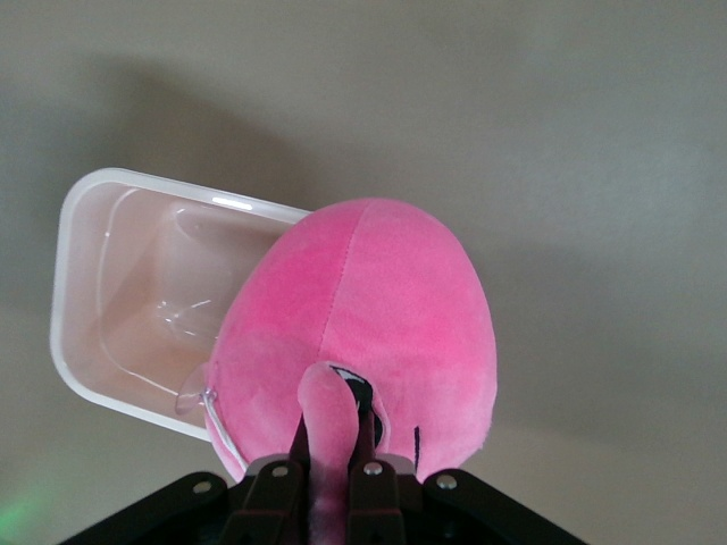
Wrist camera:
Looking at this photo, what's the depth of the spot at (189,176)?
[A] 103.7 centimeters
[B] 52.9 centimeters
[B] 52.9 centimeters
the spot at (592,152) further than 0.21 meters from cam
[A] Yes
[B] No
[A] Yes
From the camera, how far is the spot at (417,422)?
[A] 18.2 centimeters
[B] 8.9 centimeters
[A] 18.2 centimeters
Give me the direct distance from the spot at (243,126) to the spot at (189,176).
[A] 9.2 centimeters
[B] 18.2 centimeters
[A] 9.2 centimeters
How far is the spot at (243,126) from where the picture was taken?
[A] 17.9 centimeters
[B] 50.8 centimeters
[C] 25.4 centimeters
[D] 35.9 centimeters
[B] 50.8 centimeters
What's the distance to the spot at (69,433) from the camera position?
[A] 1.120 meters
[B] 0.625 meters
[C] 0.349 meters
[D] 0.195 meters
[B] 0.625 meters
